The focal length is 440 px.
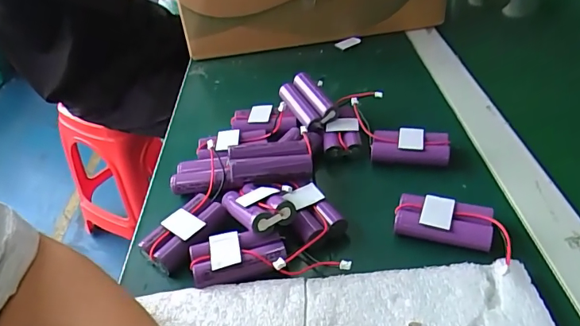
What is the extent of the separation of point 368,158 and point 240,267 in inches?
6.18

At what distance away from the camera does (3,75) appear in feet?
7.077

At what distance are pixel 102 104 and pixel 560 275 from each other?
93.9 cm

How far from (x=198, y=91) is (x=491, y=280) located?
1.311ft

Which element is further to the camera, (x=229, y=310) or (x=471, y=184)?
(x=471, y=184)

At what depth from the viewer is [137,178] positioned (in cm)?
116.2

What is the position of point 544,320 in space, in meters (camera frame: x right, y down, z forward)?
(0.145, 0.089, 0.254)

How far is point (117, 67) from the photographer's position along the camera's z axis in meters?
0.894

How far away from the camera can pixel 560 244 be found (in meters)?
0.312

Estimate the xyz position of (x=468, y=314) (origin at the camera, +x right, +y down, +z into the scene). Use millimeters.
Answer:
(106, 90, 263)

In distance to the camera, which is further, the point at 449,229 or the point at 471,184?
the point at 471,184

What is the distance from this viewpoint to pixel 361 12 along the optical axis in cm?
57.8

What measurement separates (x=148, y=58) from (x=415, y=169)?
612mm

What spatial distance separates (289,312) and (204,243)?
85mm

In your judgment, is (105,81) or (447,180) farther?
(105,81)

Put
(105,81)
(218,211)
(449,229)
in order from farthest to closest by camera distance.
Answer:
(105,81)
(218,211)
(449,229)

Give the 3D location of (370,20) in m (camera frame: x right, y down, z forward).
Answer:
(0.107, -0.189, 0.589)

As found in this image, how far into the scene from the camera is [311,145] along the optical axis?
0.411 m

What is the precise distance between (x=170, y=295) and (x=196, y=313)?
28 mm

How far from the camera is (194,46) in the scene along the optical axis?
594 mm

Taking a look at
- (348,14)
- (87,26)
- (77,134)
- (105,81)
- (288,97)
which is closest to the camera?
(288,97)

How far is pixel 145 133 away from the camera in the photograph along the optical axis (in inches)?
40.72

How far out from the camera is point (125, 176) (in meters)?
1.163
